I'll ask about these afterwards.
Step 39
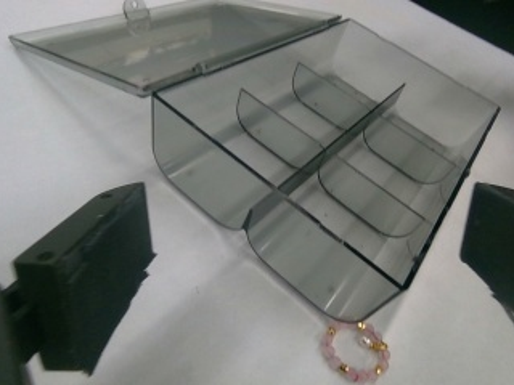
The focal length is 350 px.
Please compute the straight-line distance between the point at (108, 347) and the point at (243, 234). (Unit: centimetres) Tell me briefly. Looks like 7.0 centimetres.
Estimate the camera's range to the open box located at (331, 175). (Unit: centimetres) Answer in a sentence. The camera is 20.3 centimetres from the open box located at (331, 175).
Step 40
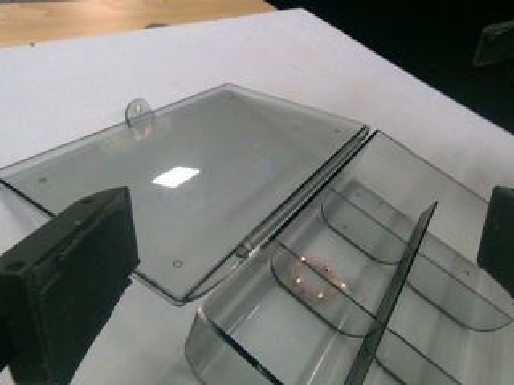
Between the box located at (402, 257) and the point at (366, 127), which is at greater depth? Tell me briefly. The point at (366, 127) is the farther one.
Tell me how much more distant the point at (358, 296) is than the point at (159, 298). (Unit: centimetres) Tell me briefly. It's 3.3 centimetres deeper.
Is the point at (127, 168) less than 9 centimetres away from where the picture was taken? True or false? false
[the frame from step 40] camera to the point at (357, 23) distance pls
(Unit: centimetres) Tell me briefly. I'd estimate 73.9 centimetres.
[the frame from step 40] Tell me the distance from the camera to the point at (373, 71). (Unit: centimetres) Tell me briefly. Roughly 44.3 centimetres from the viewpoint.
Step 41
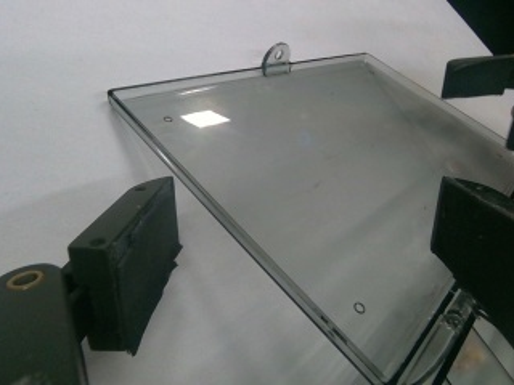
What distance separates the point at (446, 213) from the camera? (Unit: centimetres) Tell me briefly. About 9.0 centimetres from the camera.
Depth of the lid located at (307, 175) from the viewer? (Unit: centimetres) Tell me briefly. I'd estimate 15.9 centimetres.
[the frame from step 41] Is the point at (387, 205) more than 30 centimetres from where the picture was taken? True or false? false
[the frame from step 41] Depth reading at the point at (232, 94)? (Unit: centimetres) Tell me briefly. Somewhere near 16.3 centimetres.
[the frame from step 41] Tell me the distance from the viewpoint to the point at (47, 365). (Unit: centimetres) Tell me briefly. Estimated at 4.1 centimetres.
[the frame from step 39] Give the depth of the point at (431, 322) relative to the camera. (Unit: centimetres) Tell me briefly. 15.8 centimetres from the camera.
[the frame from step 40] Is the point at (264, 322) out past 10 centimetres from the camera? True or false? true
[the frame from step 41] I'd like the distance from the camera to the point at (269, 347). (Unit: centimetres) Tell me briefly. It's about 11.2 centimetres away.
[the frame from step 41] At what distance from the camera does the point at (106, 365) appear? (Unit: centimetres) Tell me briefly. 9.0 centimetres or so.
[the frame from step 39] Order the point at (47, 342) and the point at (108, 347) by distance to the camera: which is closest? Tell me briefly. Pretty sure it's the point at (47, 342).
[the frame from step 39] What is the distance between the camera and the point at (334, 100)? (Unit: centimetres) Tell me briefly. It's about 23.0 centimetres away.
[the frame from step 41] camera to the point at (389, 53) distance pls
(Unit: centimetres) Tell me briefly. It's 27.3 centimetres away.
